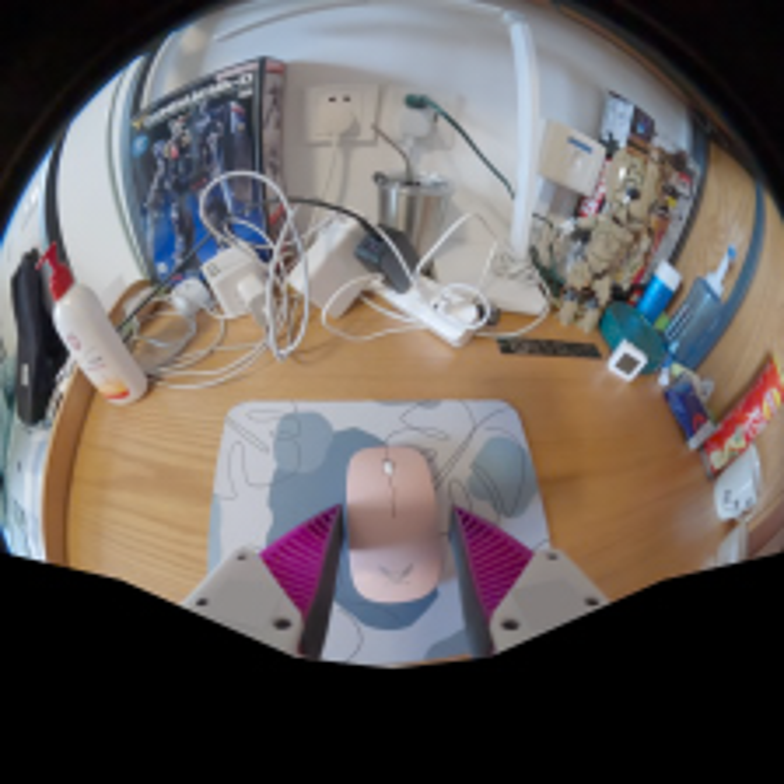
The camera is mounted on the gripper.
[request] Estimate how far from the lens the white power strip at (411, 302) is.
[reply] 12.0 inches.
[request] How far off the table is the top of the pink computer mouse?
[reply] 1.3 inches.
